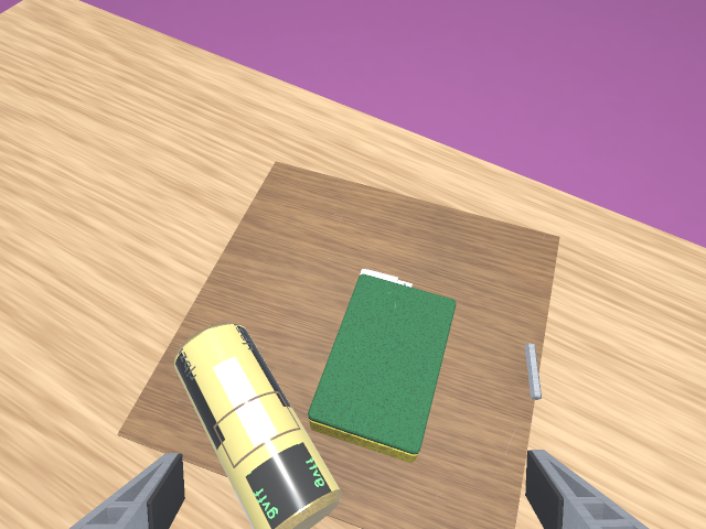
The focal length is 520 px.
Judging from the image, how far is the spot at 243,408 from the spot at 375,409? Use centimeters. roughly 8 cm
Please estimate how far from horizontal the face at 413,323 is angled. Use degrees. roughly 0°
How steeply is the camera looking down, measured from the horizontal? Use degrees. roughly 57°
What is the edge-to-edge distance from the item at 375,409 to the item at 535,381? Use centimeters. roughly 6 cm
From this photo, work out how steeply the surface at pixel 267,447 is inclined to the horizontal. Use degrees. roughly 3°
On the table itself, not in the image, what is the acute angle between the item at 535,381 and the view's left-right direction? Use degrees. roughly 86°
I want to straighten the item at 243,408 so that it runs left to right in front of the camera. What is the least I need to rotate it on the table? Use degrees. roughly 57°
